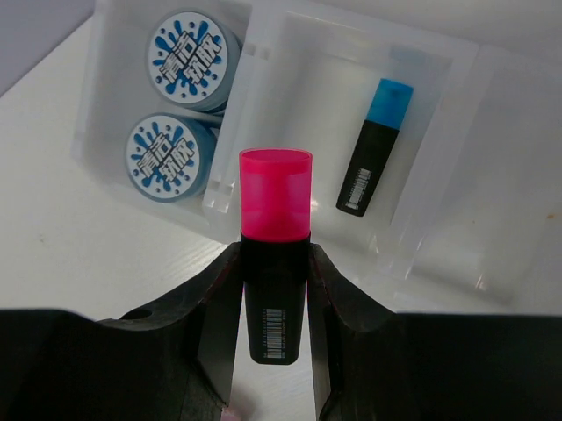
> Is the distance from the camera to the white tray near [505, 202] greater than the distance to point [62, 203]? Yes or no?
No.
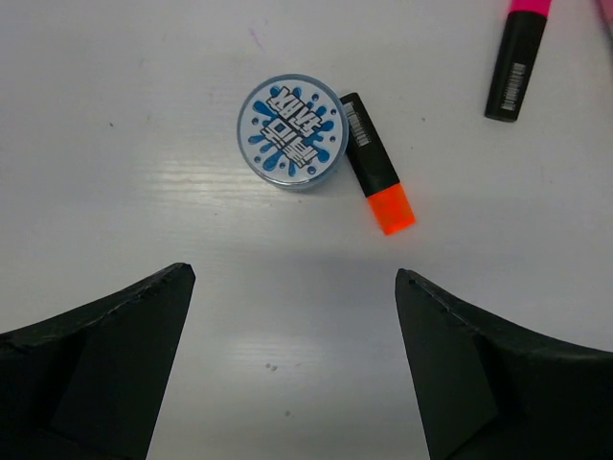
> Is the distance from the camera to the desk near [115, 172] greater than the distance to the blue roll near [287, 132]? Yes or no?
Yes.
